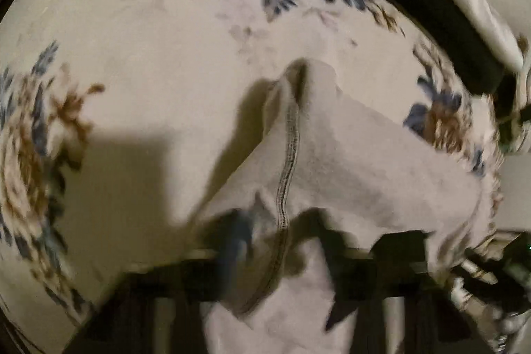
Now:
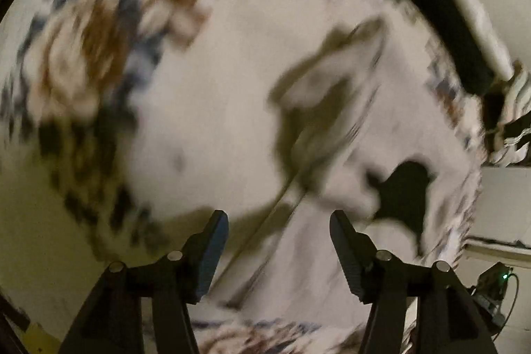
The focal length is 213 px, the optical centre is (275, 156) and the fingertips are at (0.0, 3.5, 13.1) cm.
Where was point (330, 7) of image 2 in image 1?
[251, 44]
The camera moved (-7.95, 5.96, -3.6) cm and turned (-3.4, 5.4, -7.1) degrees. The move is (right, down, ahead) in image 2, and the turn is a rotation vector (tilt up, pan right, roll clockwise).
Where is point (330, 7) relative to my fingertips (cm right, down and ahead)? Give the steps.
Same point in image 1: (251, 44)
Lens distortion: too large to triangulate
Depth ≈ 17.3 cm
Right of the camera ≈ 5.6 cm
Down from the camera ≈ -15.3 cm
From the fingertips = (right, down, depth) − fingertips = (5.6, -15.3, 17.3) − (0.0, 3.5, 13.1) = (5.6, -18.8, 4.2) cm
Is that point where the fingertips would close? no
